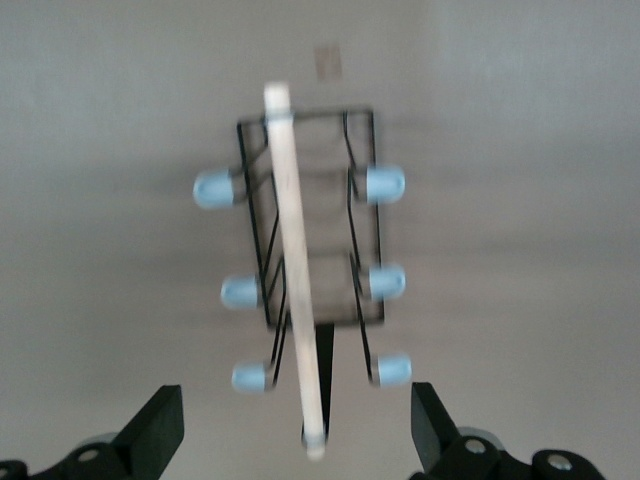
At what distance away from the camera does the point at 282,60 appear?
358mm

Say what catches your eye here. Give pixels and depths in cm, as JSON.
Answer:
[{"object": "rod", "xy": [297, 300], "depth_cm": 23.4}]

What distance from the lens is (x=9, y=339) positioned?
0.467 metres

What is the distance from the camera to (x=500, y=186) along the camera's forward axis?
385 mm

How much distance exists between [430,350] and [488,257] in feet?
0.412

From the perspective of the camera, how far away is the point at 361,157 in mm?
382

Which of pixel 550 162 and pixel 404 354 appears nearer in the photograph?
pixel 550 162

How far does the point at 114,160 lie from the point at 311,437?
326mm

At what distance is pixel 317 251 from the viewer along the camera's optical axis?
0.415 m

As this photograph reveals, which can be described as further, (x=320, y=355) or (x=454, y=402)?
(x=454, y=402)

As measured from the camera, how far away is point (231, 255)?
16.55 inches

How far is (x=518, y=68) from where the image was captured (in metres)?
0.351

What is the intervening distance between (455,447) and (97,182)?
0.420 meters

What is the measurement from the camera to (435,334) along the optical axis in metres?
0.439

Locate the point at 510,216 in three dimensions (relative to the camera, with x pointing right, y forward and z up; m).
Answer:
(0.191, 0.394, 0.028)

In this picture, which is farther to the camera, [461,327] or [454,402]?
[454,402]

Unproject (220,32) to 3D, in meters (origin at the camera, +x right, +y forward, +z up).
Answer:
(-0.094, 0.352, 0.194)

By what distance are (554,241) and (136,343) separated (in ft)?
1.585
